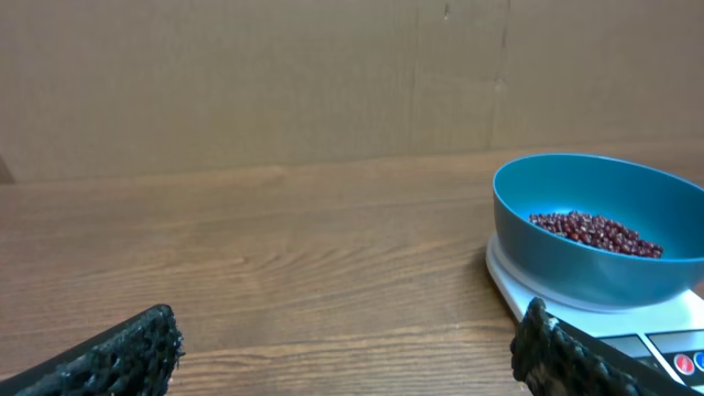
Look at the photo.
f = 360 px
the scale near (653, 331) lateral side vs the fingertips: right
gap fingertips the round blue bowl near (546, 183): 13.5 in
forward gap from the jaw tips along the approach axis to the scale: 5.0 in
wrist image vertical delta from the gripper's centerline to the scale: down: 5.4 in
